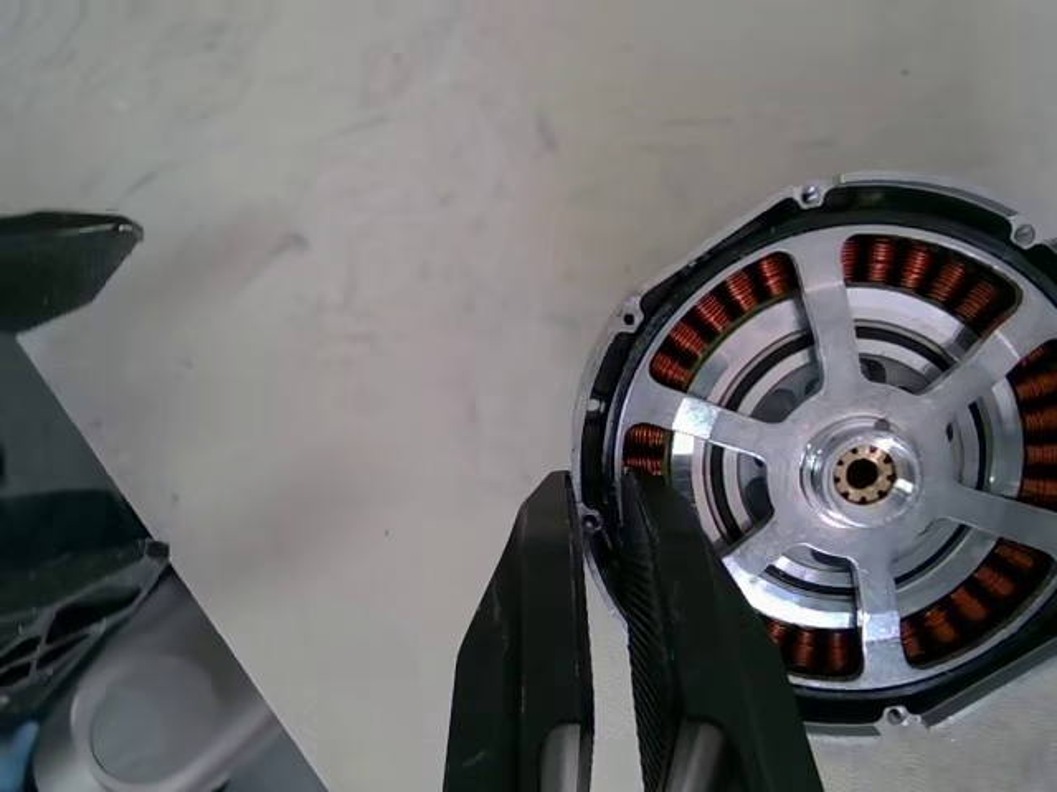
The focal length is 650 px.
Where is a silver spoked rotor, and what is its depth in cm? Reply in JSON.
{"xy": [857, 480], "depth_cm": 9.3}
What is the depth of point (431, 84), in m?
0.174
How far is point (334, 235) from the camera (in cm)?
17.6
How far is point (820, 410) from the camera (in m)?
0.093
